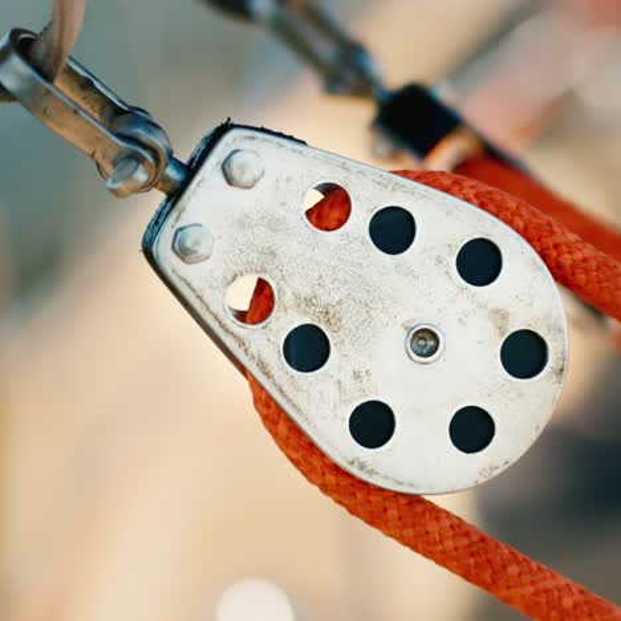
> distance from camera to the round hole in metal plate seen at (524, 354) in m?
approximately 0.343 m
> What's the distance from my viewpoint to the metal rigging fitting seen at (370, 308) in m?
approximately 0.340 m
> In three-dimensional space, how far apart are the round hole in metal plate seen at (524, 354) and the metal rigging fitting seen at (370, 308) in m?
approximately 0.039 m
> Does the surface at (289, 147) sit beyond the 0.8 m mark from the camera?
no
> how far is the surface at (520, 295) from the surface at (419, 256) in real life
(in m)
approximately 0.026 m
